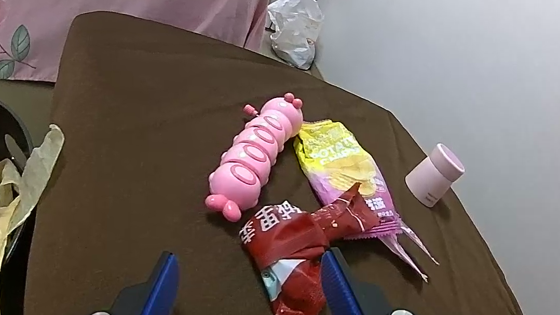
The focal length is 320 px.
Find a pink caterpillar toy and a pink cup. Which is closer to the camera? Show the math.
Pink caterpillar toy: pixel (257, 162), depth ≈ 20.4 cm
Pink cup: pixel (433, 175), depth ≈ 33.5 cm
Compare the depths: 20.4 < 33.5
Closer: pink caterpillar toy
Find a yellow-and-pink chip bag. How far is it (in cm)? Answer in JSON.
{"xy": [345, 172], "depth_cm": 25.0}
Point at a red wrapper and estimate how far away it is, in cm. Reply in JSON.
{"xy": [293, 260], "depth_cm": 16.1}
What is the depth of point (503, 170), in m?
0.67
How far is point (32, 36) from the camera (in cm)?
40.9
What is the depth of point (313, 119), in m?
0.35
